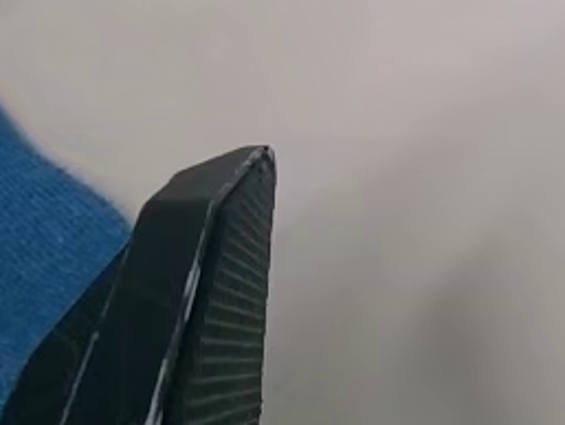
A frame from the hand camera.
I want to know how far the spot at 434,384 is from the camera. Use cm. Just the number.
16.4

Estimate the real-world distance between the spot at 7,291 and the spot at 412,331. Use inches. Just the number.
3.0

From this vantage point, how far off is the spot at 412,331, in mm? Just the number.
173

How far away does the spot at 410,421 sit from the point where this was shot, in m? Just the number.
0.157

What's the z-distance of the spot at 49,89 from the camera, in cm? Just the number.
20.8

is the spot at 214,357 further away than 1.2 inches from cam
Yes.

